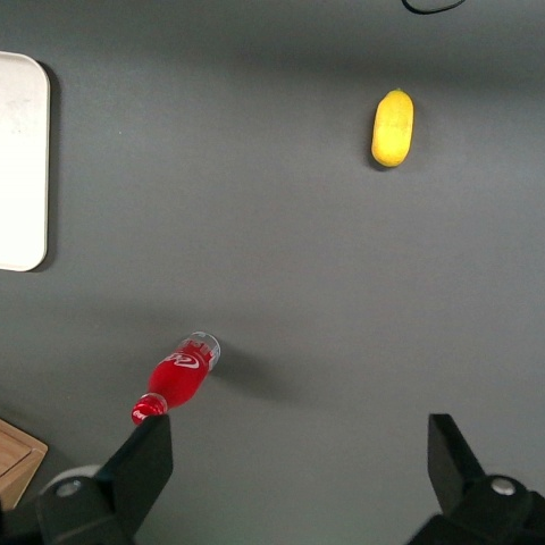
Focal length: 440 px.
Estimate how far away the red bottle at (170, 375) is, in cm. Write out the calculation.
Physical span ~ 5.2 cm
Opposite edges: (158, 363), (191, 396)
Apparent span = sqrt((191 - 158)**2 + (396 - 363)**2) = 47 px
Depth = focal length * physical span / apparent span = 440 * 5.2 / 47 = 48.7 cm
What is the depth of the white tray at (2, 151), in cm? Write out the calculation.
Physical span ~ 27.0 cm
Opposite edges: (2, 52), (2, 268)
Apparent span = 268 - 52 = 216 px
Depth = focal length * physical span / apparent span = 440 * 27.0 / 216 = 55.0 cm
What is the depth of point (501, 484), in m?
0.094
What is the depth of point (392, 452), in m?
0.624
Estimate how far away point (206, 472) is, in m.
0.628
